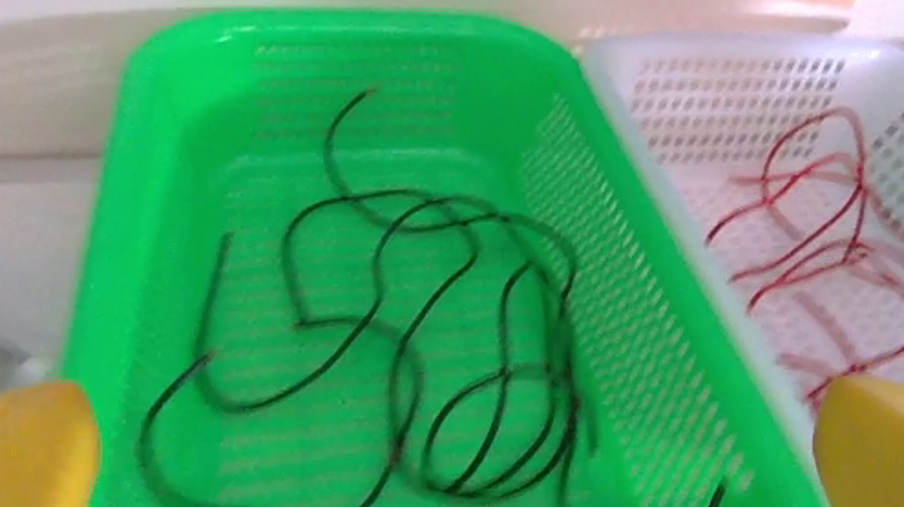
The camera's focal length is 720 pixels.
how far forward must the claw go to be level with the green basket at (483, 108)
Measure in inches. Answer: 15.0 inches.
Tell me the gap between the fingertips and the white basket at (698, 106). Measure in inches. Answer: 17.6 inches.
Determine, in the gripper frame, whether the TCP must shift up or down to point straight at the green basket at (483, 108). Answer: Down.
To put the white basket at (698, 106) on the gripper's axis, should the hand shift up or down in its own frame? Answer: Down.
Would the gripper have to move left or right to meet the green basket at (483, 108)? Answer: Right.
